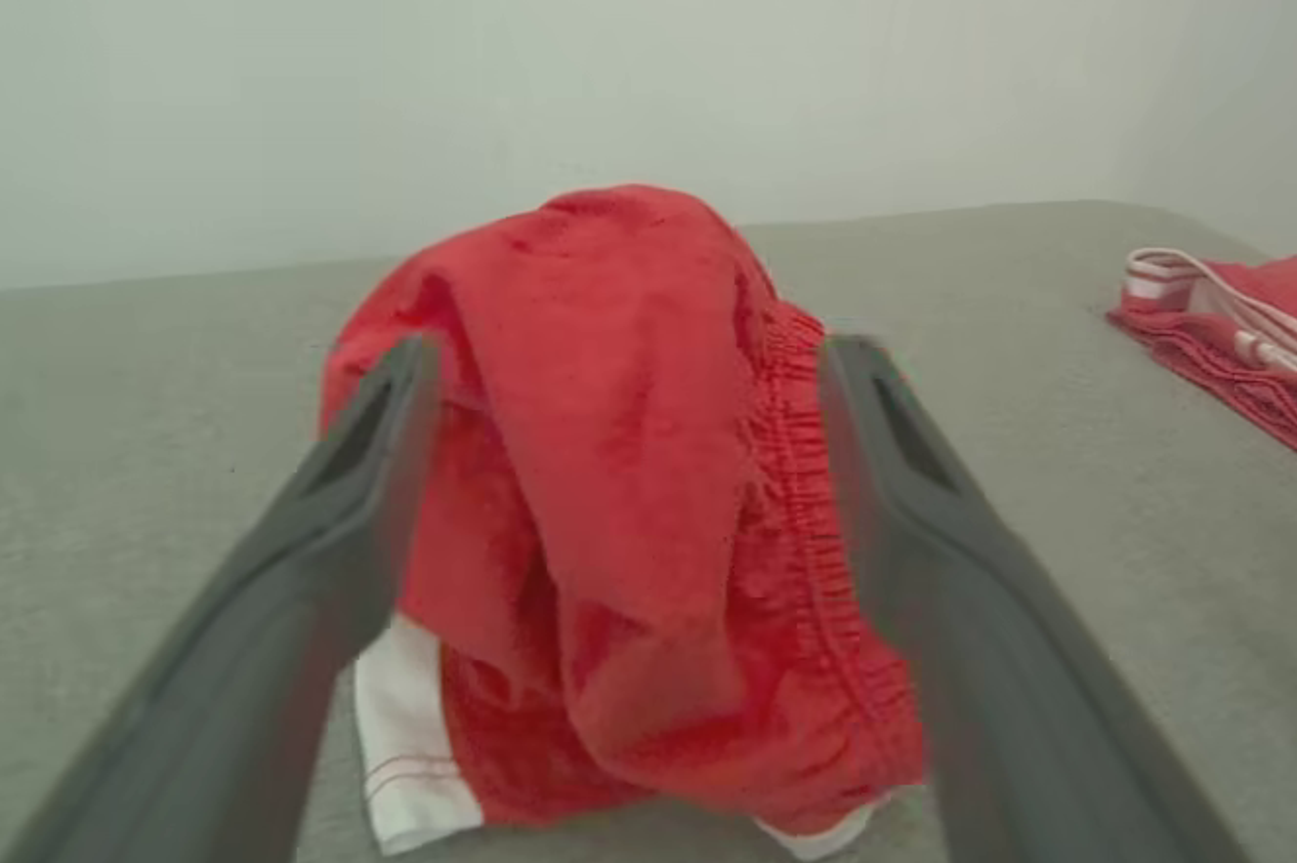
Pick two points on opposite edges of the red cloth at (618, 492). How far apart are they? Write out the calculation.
True size: about 13.0 cm
Edge pixels: (513, 217), (741, 811)
Apparent size = sqrt((741 - 513)^2 + (811 - 217)^2) = 636 px
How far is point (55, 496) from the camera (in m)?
0.274
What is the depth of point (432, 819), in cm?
20.1
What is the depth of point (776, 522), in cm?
20.1
